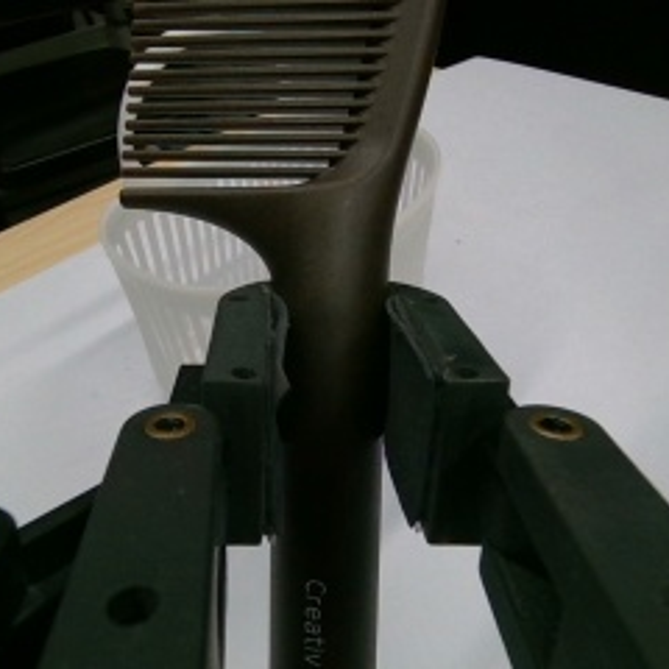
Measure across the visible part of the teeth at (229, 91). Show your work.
True span ≈ 4.1 cm
Endpoints: (129, 91), (374, 91)
Apparent span = 374 - 129 = 245 px
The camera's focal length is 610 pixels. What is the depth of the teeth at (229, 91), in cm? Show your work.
Depth = focal length * true span / apparent span = 610 * 4.1 / 245 = 10.2 cm
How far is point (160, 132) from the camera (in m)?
0.103
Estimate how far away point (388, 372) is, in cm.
10.3
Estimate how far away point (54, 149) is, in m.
1.027
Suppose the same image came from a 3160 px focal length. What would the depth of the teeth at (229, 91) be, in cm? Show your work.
Depth = focal length * true span / apparent span = 3160 * 4.1 / 245 = 52.9 cm
